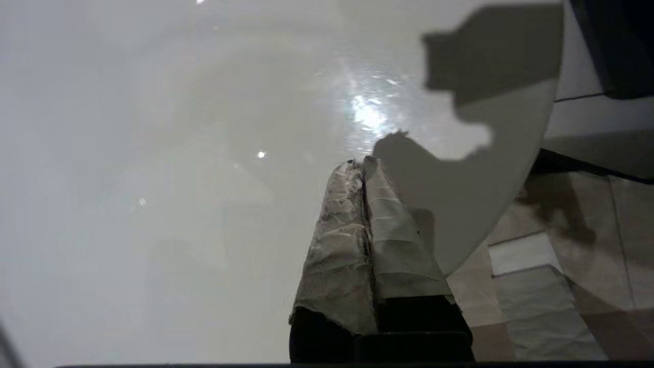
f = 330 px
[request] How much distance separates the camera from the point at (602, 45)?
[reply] 29.7 centimeters
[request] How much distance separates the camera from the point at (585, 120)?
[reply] 31.9 centimeters
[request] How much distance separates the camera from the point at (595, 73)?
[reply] 30.7 centimeters
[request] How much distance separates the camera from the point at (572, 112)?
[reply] 32.2 centimeters
